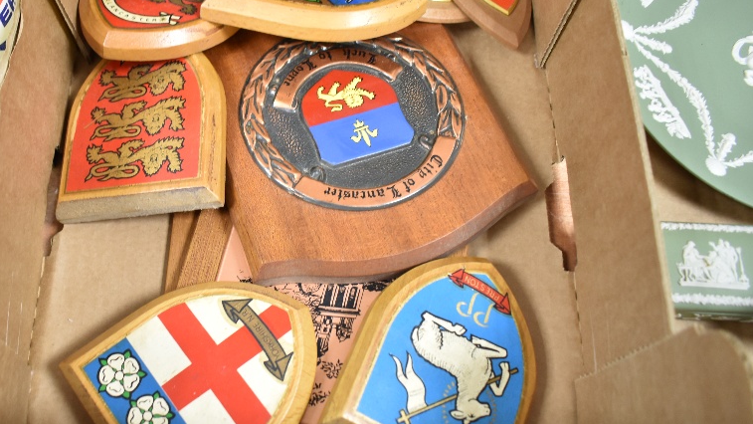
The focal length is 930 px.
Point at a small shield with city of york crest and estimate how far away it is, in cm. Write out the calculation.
Location: (200, 376)
Edges: (81, 398), (313, 354)
Size in pixels = √((313 − 81)² + (398 − 354)²) = 236 px
Physical size ≈ 13.7 cm
Distance from the camera = focal length × physical size ÷ size in pixels = 930 × 13.7 ÷ 236 = 54.0 cm
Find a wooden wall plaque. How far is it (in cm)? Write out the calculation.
Location: (354, 178)
Edges: (229, 142), (524, 169)
Size in pixels = √((524 − 229)² + (169 − 142)²) = 296 px
Physical size ≈ 18.9 cm
Distance from the camera = focal length × physical size ÷ size in pixels = 930 × 18.9 ÷ 296 = 59.4 cm
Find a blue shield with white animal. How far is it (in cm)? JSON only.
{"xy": [451, 372], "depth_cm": 53.8}
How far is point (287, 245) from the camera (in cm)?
56.7
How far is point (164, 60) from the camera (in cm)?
62.0
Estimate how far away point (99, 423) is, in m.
0.535
